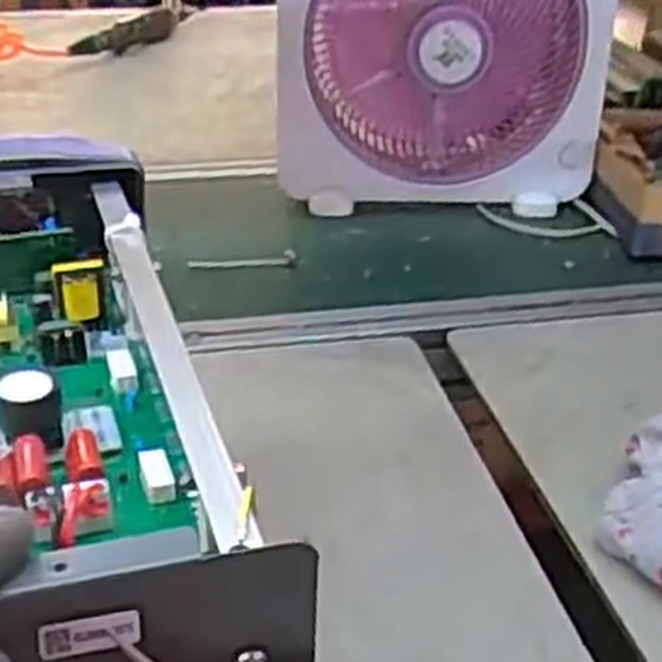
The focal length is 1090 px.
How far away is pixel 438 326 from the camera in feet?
3.172

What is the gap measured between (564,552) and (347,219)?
1.692 ft

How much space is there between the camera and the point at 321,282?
39.63 inches

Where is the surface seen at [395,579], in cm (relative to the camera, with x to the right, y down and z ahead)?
(4.0, 15.5, 67.5)

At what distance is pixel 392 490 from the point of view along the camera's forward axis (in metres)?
0.748

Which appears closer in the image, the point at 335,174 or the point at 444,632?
the point at 444,632

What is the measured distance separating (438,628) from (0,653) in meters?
0.391

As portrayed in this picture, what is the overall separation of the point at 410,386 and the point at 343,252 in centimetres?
24.6

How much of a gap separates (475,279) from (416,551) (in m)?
0.404

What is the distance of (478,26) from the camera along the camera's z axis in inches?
42.27

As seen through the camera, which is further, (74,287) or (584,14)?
(584,14)

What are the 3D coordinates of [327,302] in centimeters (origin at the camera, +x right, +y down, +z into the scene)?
(-0.3, -2.5, 98.0)

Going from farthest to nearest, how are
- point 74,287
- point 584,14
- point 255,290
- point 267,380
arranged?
point 584,14, point 255,290, point 267,380, point 74,287

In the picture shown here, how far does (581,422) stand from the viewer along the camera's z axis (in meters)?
0.824

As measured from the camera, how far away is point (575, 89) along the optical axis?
1.119 metres

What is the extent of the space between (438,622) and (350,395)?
0.227m

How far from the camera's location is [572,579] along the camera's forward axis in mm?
707

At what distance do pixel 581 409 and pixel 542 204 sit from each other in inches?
15.27

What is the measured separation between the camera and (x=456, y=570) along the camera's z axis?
68.3cm

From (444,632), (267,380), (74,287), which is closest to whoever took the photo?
(74,287)

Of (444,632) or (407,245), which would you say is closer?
(444,632)

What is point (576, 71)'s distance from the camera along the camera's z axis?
1.113 meters

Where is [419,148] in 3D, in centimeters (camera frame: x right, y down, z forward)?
(9.2, -18.8, 113.7)
